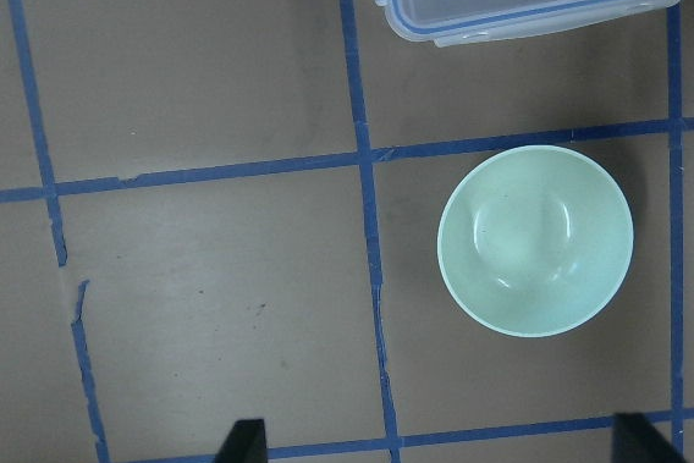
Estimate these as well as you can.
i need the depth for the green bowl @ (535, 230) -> About 442 millimetres.
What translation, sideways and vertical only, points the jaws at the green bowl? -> Right 98 millimetres and up 21 millimetres.
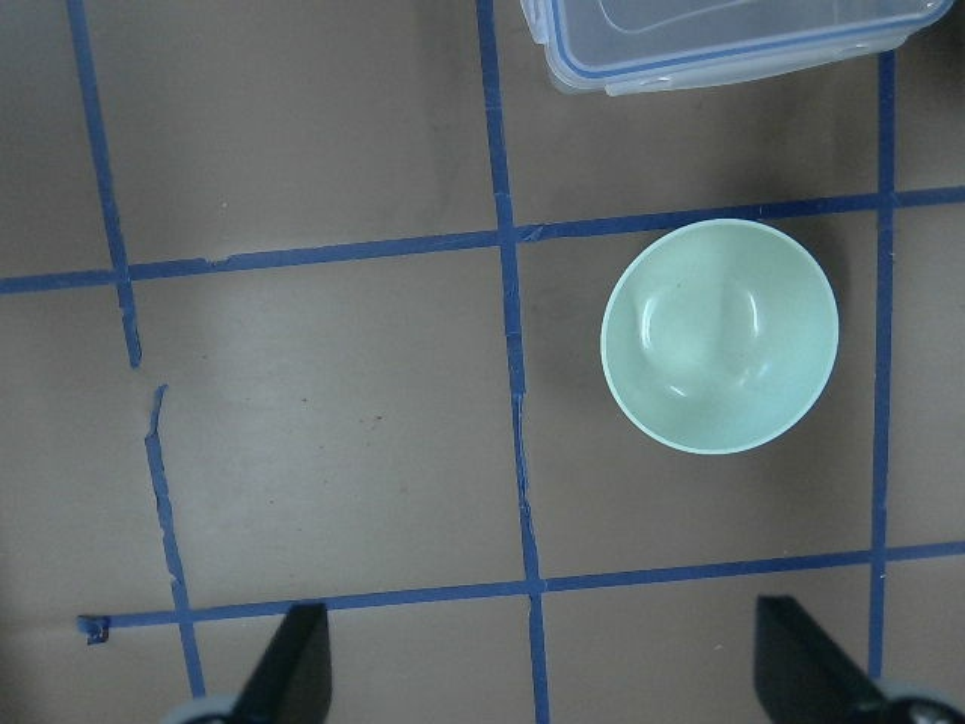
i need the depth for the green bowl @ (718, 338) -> About 449 millimetres.
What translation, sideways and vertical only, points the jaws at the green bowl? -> Right 136 millimetres and up 40 millimetres.
